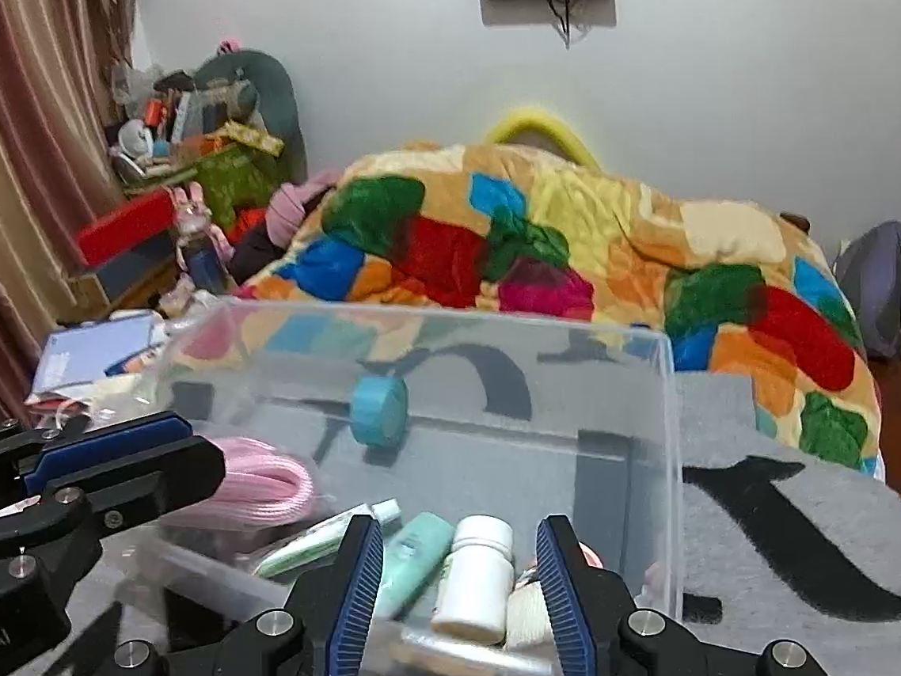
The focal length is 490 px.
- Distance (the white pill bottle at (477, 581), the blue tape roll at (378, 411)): 10 cm
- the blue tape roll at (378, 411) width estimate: 3 cm
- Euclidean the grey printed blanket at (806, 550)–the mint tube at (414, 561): 19 cm
